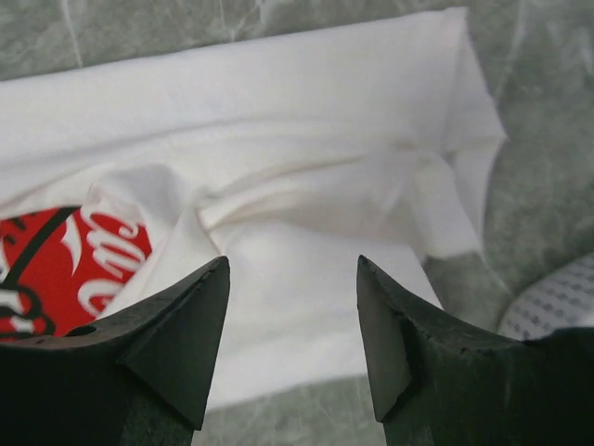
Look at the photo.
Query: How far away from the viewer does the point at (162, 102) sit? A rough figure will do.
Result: About 9in.
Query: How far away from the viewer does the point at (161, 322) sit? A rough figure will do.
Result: About 3in.
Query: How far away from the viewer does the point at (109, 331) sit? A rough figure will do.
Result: About 3in.
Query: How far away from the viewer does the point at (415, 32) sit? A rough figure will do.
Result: About 9in.
